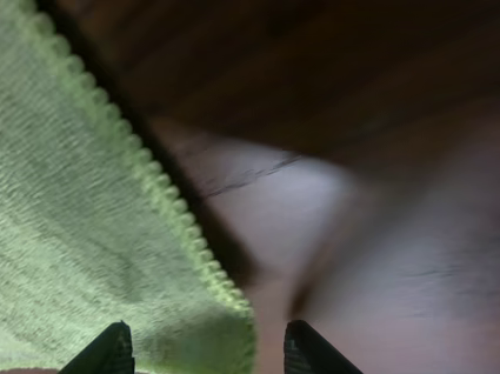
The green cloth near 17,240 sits 5.4 centimetres from the gripper's fingertips.
